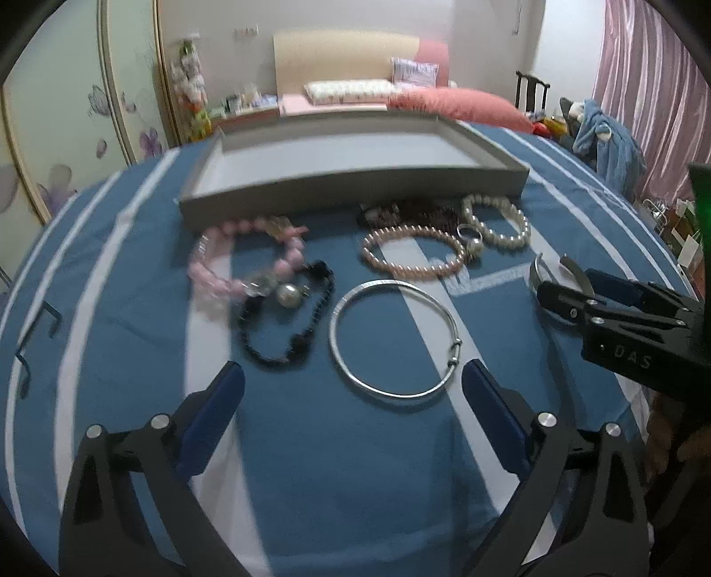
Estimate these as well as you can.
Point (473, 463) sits 10 cm from the camera.
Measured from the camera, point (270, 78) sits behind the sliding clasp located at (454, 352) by 142 cm.
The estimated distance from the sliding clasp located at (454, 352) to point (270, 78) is 228 cm.
